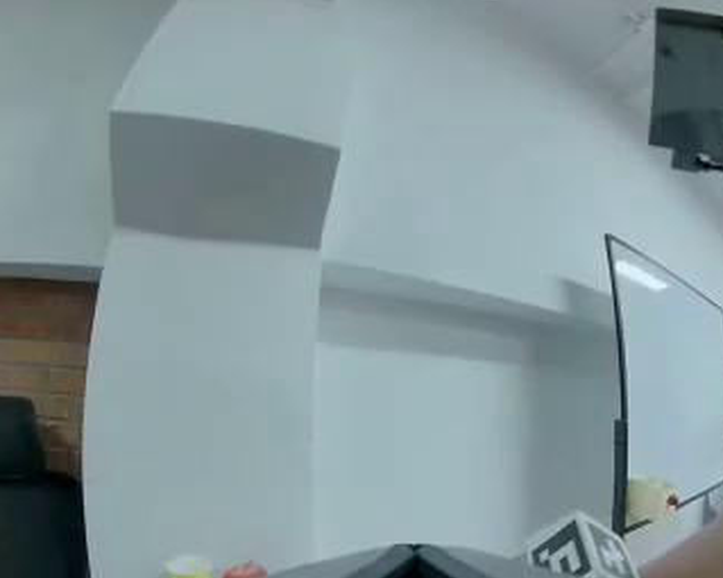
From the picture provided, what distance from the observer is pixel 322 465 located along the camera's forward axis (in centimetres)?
73.8

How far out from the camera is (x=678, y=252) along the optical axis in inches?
53.09

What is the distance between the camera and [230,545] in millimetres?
494

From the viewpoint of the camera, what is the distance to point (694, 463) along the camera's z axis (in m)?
0.795

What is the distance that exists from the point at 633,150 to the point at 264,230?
1.767 m

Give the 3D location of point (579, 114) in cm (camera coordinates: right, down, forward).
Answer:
(88.1, -79.7, 127.7)

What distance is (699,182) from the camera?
1.735m

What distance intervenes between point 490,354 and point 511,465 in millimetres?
361

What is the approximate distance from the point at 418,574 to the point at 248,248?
64.4 centimetres

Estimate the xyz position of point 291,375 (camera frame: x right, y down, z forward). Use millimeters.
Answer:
(-132, 154, 614)

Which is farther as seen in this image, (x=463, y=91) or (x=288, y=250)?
(x=463, y=91)

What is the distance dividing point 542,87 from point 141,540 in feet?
6.030

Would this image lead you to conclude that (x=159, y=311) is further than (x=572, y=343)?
No

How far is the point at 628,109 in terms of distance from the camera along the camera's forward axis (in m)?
1.516

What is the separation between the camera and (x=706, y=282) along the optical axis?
1.428 meters

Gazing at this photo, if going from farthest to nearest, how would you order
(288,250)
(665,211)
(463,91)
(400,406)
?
1. (665,211)
2. (463,91)
3. (400,406)
4. (288,250)

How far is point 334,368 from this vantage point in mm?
818

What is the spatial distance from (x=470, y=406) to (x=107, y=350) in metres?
0.871

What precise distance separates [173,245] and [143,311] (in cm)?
13.0

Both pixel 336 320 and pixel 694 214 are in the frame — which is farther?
pixel 694 214

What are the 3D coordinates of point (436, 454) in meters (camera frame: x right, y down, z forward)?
(0.197, 0.442, 0.827)

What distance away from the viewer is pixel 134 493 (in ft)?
1.562

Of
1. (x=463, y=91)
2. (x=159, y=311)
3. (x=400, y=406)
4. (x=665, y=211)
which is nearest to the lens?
(x=159, y=311)
